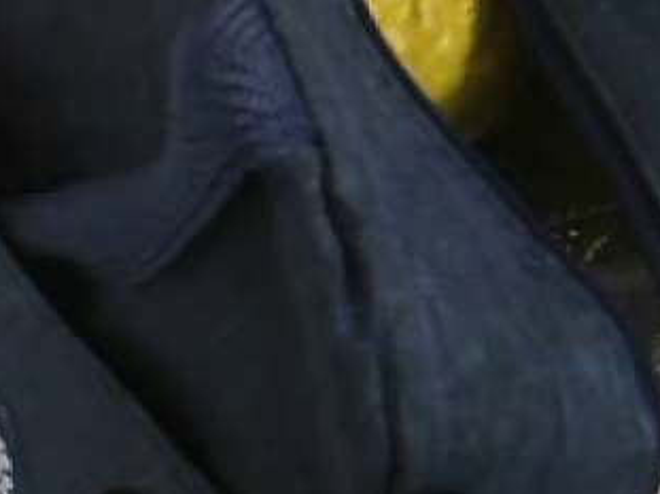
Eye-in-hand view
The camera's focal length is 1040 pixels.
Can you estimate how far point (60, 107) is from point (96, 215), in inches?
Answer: Around 1.1 in.
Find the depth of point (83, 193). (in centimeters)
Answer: About 14.7 cm.
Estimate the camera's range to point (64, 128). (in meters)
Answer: It's roughly 0.162 m from the lens.
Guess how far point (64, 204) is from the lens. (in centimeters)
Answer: About 15.1 cm.
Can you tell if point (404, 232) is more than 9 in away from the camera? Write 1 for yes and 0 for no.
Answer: 0
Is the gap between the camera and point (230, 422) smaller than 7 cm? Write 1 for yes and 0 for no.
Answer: 0
